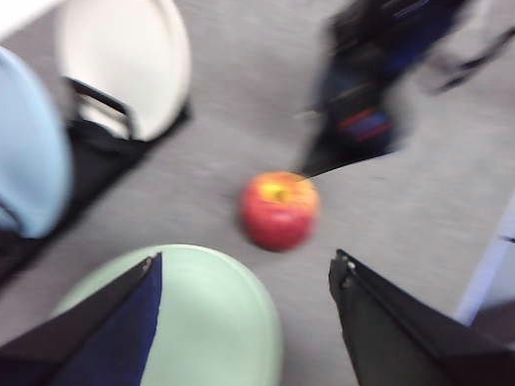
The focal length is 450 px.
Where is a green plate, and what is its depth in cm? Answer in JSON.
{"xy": [215, 357], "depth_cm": 39.0}
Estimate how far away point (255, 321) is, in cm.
39.4
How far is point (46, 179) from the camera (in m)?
0.424
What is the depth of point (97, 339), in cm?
8.7
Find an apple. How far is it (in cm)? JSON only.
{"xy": [281, 202], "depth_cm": 41.0}
